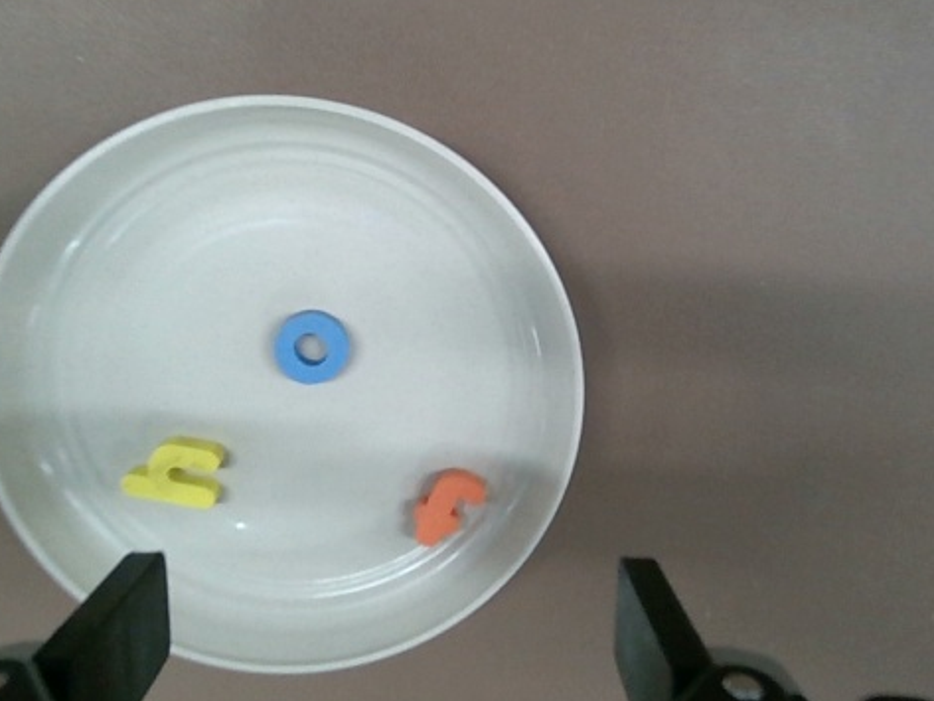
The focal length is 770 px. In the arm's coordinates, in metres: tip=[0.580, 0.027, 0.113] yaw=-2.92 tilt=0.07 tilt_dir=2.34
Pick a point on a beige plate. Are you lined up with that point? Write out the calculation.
Beige plate: at (50, 214)
Where the gripper would land: (405, 411)
Error right in the picture ≈ -0.108 m
Error up in the picture ≈ 0.074 m
Picture right, in the arm's axes = (cos(yaw), sin(yaw)) = (cos(-2.92), sin(-2.92)) = (-0.976, -0.220)
Picture up, in the arm's axes = (-sin(yaw), cos(yaw)) = (0.220, -0.976)
Move = error right × picture right + error up × picture up = -0.108 × (-0.976, -0.220) + 0.074 × (0.220, -0.976) = (0.122, -0.048) m
Goal = tip + move = (0.580, 0.027) + (0.122, -0.048) = (0.702, -0.021) m
Length of the move = √(0.122² + (-0.048)²) = 0.131 m
Lined up (within 0.02 m)? 0.131 ≥ 0.02, so no
